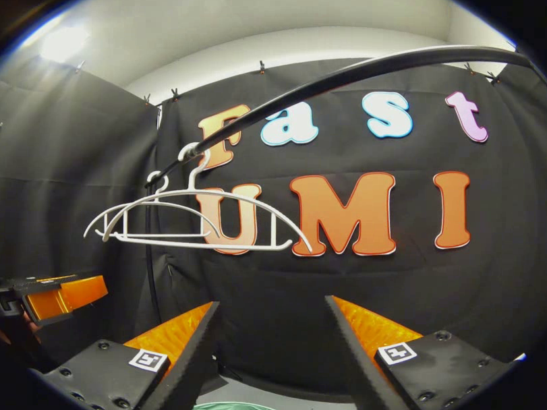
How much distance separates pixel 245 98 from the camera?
3.105 ft

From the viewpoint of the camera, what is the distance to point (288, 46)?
4.423ft

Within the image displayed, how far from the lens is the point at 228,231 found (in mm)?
923

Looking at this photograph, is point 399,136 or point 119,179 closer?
point 399,136

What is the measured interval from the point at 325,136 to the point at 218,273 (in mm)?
850

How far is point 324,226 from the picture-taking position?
2.559 feet

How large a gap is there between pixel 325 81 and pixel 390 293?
82.1 cm

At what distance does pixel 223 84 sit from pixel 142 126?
522 mm

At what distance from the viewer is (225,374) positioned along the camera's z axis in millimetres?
900

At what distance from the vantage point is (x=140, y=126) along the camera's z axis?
3.168 feet

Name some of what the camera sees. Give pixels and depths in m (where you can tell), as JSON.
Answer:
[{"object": "black rail", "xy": [344, 77], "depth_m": 0.184}, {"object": "black upright post", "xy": [148, 247]}]

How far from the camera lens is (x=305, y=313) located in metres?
0.799

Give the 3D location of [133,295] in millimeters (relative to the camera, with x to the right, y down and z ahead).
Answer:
(-692, 505, 829)

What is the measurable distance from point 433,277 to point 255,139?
98.1cm

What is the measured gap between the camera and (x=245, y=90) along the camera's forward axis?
3.133 feet

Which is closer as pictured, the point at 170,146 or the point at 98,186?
the point at 98,186

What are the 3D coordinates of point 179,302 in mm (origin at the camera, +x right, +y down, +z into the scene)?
(-537, 631, 1041)

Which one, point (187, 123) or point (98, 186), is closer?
point (98, 186)
